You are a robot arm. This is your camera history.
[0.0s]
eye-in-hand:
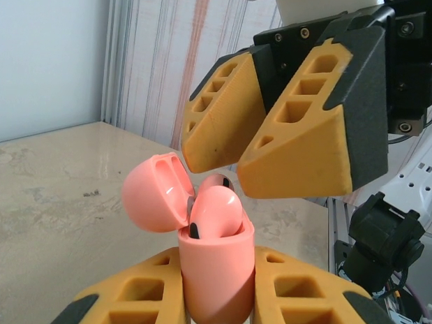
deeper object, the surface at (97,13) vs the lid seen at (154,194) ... The surface at (97,13).
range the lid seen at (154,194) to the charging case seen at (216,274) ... 26 millimeters.
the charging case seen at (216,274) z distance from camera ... 67 millimeters.
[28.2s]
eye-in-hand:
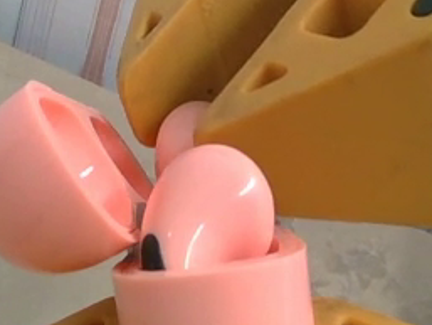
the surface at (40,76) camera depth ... 727 millimeters.
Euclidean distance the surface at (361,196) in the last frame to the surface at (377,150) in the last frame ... 8 millimeters.
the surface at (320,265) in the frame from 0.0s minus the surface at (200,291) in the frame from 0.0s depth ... 397 millimeters.
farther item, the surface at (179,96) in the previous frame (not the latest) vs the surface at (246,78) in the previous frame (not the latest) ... The surface at (179,96) in the previous frame (not the latest).
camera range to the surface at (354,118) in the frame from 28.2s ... 87 millimeters.
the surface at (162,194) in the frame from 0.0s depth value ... 71 millimeters.
